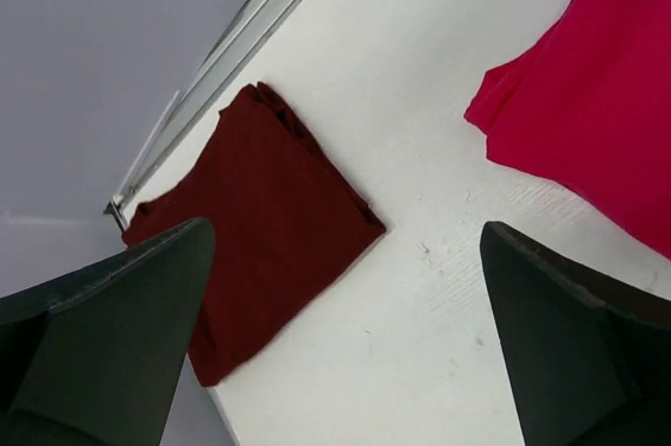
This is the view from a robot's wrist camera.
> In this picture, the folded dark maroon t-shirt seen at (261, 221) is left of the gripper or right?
left
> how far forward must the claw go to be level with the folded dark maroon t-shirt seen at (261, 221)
172 mm
